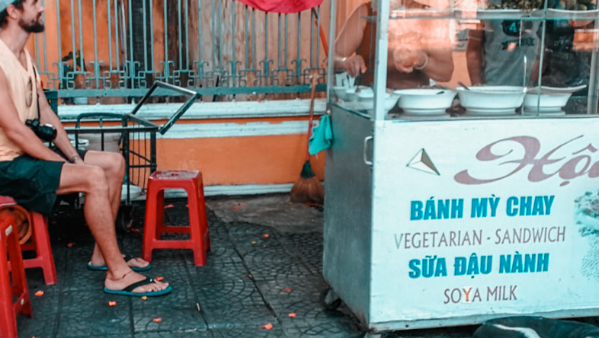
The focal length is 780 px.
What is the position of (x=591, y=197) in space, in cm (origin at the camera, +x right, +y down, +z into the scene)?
(140, 14, 387)

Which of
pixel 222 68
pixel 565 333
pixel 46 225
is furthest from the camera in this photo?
pixel 222 68

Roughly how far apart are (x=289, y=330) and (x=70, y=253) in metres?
1.94

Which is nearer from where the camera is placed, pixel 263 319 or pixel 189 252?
pixel 263 319

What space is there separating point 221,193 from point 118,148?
131 cm

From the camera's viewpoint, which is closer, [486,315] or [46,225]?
[486,315]

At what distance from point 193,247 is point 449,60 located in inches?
81.9

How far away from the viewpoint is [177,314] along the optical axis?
4.21 m

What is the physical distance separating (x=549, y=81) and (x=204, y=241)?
246 centimetres

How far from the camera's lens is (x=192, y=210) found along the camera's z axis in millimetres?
5004

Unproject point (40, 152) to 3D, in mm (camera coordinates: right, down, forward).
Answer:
(-1483, -94, 4359)

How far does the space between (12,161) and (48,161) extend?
0.67 ft

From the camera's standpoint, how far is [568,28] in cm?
396

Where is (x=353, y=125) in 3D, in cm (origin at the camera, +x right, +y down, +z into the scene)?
(26, -22, 390)

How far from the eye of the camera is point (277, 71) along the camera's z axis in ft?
22.3

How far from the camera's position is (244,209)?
6.46 m

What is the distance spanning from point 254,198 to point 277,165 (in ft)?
1.18

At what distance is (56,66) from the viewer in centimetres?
701

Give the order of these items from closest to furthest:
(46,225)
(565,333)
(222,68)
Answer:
(565,333)
(46,225)
(222,68)

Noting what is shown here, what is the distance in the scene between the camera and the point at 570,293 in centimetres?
394

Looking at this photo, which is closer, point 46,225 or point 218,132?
point 46,225

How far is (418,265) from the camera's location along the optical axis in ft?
12.3

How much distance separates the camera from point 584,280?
3947mm
